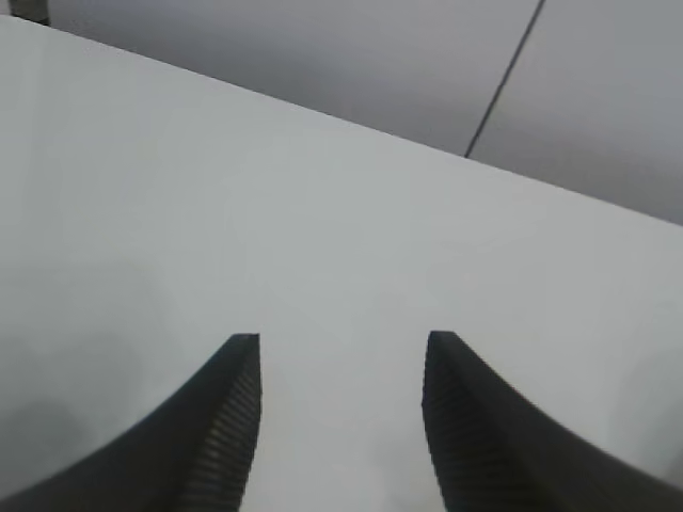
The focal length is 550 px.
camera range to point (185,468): 7 centimeters
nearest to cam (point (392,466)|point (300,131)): Point (392,466)
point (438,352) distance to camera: 11 centimeters
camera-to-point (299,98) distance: 51 centimeters
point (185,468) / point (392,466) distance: 20 centimeters
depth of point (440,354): 11 centimeters
